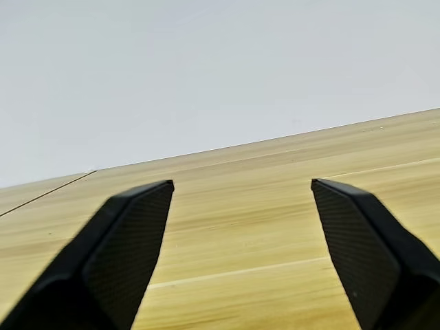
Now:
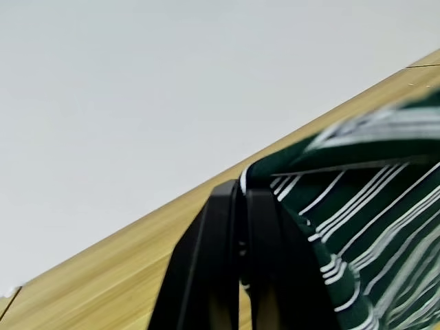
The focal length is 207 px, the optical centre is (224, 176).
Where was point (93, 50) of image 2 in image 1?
out of view
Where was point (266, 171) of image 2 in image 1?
moved
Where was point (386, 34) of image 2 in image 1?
out of view
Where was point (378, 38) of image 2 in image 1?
out of view
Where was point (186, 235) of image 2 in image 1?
on the gripper
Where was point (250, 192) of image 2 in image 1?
on the gripper
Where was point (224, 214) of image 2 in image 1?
on the gripper
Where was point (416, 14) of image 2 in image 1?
out of view
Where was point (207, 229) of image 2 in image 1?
on the gripper
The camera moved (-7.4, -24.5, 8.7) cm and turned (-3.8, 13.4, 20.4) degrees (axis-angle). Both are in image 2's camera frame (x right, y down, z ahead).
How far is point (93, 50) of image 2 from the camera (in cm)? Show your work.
Match in image 1: out of view, so can't triangulate
Estimated depth: about 48.5 cm
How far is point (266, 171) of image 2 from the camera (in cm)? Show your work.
Match in image 1: it moved, so can't triangulate
Estimated depth: about 9.4 cm
